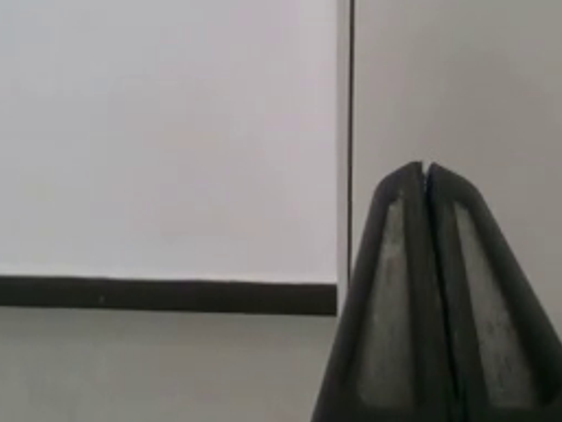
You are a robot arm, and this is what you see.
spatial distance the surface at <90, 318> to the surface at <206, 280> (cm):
17.8
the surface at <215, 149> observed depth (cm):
85.4
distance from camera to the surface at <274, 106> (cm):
80.4
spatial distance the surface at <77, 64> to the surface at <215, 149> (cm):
17.2
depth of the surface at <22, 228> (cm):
97.4
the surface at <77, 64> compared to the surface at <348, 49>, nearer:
surface at <348, 49>
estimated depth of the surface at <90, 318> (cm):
104.9
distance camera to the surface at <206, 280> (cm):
100.6
